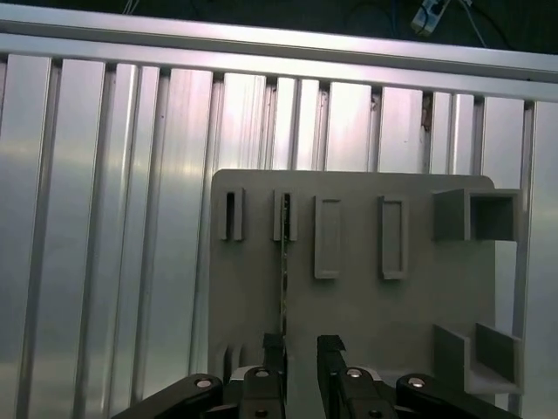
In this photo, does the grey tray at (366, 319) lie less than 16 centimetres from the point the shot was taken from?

no

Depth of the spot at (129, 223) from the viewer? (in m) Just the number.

0.251

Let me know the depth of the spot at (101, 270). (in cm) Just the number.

24.9

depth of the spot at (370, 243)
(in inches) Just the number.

9.7

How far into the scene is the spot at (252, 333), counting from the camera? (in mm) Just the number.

243

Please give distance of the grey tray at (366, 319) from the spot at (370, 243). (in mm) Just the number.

54

